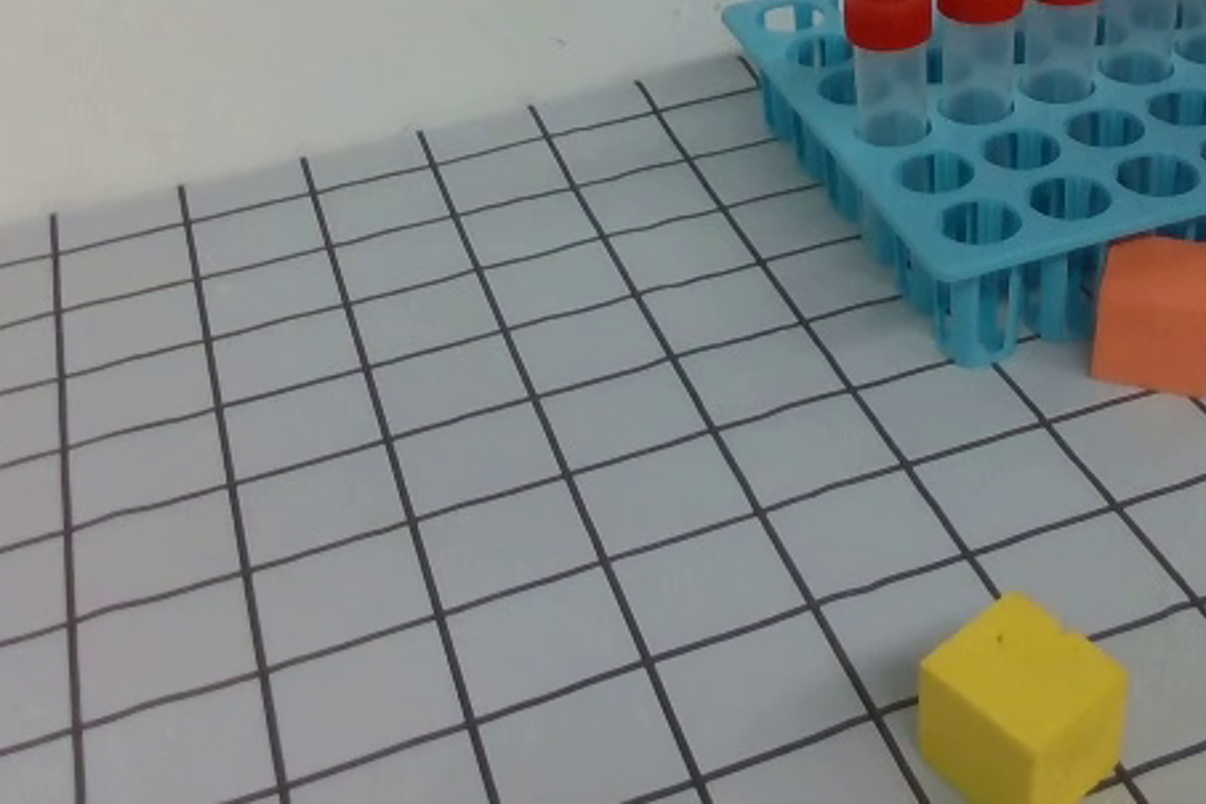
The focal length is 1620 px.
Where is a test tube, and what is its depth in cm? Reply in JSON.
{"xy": [890, 11], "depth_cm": 51.7}
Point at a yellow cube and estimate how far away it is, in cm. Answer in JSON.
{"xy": [1020, 698], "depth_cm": 36.1}
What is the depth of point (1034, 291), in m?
0.522
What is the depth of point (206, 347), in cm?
53.3
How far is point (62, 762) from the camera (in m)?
0.395
